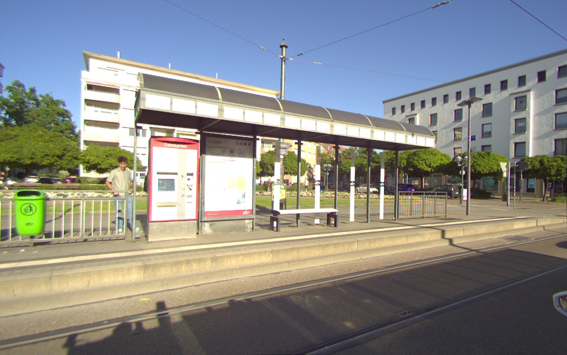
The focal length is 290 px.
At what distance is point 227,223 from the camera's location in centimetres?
675

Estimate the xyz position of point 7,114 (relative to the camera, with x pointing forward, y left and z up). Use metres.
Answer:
(55.51, 53.14, 12.03)

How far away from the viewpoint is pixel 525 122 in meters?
39.3

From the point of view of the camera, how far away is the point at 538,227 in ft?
33.1

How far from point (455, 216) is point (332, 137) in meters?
5.58

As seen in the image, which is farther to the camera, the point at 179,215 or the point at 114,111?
the point at 114,111

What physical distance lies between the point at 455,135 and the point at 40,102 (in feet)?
283

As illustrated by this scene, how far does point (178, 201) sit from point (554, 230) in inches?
467

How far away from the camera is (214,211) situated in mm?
6578

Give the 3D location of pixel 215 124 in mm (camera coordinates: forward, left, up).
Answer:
(6621, 1605, 1211)

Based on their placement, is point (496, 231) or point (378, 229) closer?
point (378, 229)

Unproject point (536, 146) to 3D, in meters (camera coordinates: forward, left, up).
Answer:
(38.35, -33.12, 4.14)

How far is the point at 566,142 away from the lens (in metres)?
35.7

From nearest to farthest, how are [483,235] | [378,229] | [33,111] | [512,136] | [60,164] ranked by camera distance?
1. [378,229]
2. [483,235]
3. [60,164]
4. [512,136]
5. [33,111]

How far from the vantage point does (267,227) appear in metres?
7.18

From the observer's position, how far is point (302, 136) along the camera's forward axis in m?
7.59

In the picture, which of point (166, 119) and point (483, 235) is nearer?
point (166, 119)

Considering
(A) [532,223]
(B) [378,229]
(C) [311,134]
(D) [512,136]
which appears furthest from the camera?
(D) [512,136]

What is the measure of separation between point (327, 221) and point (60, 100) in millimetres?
77528

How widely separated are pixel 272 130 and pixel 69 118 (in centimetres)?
8275

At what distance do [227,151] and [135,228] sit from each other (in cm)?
275

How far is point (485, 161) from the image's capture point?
3435 cm

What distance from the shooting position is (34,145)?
25.7m
